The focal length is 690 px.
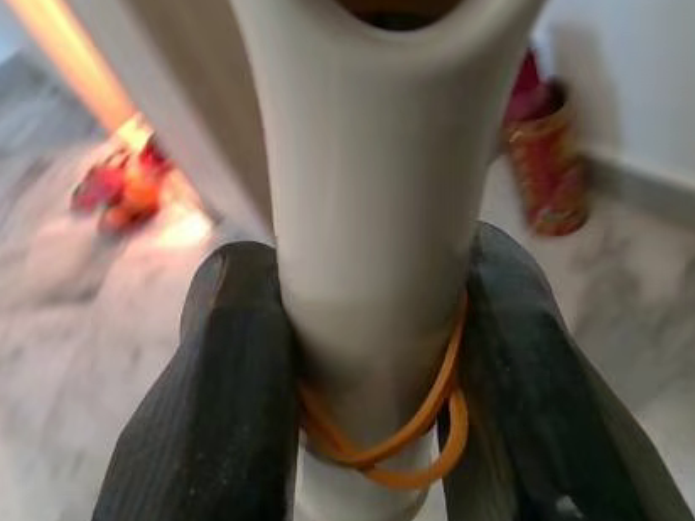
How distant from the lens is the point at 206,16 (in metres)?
0.85

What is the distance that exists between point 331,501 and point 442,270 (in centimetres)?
4.6

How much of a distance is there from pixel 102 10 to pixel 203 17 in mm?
183

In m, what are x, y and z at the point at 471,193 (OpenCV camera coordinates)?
(0.012, -0.007, 0.069)

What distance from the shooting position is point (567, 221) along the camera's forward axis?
43.39 inches

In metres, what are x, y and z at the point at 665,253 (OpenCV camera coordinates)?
(0.468, -0.011, 1.042)

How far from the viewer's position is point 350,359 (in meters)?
0.08

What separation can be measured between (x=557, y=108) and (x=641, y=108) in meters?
0.11

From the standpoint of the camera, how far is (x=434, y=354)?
0.258 feet

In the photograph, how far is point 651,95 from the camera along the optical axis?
929mm

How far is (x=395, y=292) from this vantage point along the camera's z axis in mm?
71

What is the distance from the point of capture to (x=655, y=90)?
3.018 ft

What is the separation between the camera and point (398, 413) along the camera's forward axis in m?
0.08

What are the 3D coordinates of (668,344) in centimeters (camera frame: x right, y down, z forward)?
(43.0, 11.2, 95.2)

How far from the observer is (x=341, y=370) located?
0.08m
